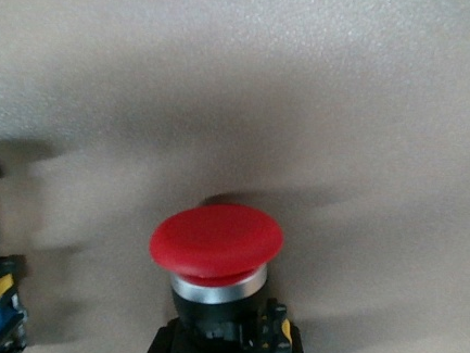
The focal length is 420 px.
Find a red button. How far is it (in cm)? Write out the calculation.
Position in the image: (213, 244)
Edge pixels: (150, 245), (281, 245)
Apparent size = 281 - 150 = 131 px
Actual size ≈ 3.9 cm
Depth = focal length · actual size / apparent size = 420 · 3.9 / 131 = 12.5 cm
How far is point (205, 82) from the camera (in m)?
0.13
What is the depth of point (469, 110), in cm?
13.3
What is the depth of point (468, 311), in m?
0.15
